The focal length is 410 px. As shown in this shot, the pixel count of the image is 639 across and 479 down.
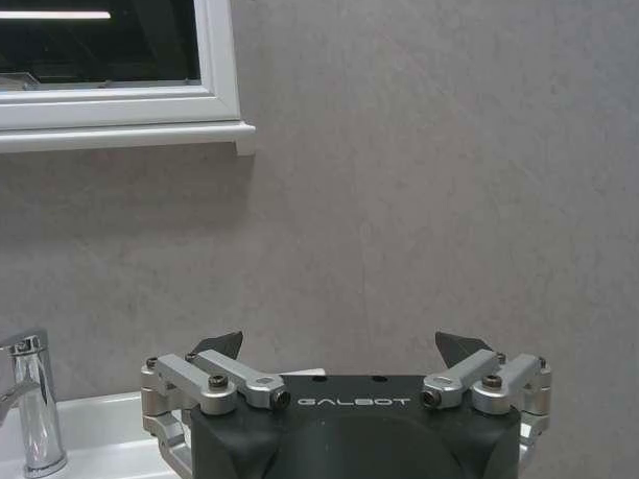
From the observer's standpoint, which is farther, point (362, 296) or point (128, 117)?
point (362, 296)

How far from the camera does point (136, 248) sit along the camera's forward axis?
63.1cm

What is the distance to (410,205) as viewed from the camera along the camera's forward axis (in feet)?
2.203

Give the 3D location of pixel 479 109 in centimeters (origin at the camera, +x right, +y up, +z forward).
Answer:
(26.8, 21.8, 68.3)

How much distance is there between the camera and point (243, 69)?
634 millimetres

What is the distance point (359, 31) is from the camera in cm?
65.6

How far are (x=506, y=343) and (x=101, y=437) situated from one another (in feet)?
2.165

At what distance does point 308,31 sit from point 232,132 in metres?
0.240

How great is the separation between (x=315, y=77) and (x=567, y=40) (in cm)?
44.8

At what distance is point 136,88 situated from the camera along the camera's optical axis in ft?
1.857

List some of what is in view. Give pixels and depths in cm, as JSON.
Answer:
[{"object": "chrome tap", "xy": [31, 405], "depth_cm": 52.2}]

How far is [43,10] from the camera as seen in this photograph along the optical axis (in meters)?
0.562

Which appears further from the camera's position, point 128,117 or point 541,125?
point 541,125

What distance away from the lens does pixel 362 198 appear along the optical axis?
663mm

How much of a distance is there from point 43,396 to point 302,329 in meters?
0.368

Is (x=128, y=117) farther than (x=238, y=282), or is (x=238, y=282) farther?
(x=238, y=282)

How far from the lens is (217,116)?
52.9 cm

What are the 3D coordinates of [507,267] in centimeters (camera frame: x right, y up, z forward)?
(32.1, -4.8, 69.2)
